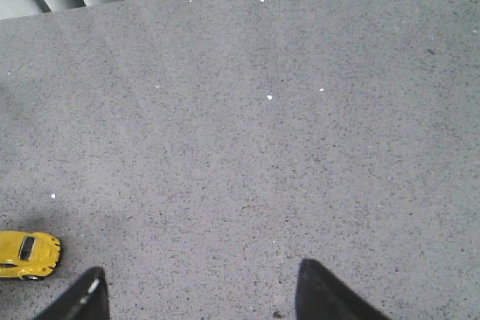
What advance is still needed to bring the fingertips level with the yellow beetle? about 10.6 inches
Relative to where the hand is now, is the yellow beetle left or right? left
